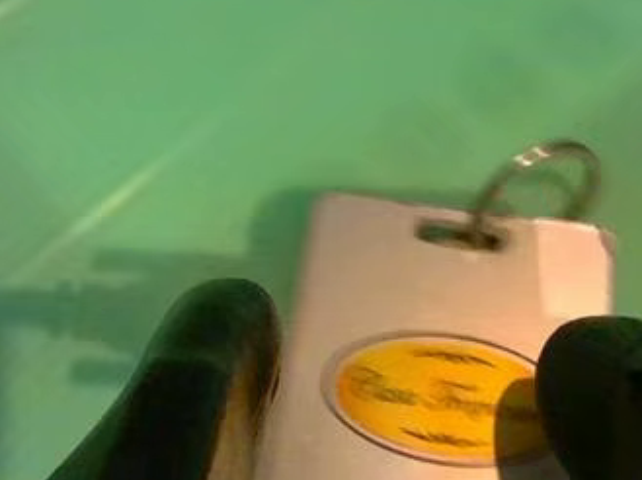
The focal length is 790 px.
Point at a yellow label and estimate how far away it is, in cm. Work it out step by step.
Pixel: (443, 399)
Endpoints: (436, 336), (436, 461)
Apparent size = 461 - 336 = 125 px
True size: about 1.7 cm
Depth = focal length * true size / apparent size = 790 * 1.7 / 125 = 10.7 cm
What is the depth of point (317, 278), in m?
0.112
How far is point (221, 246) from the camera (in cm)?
14.0
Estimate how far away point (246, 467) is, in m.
0.089
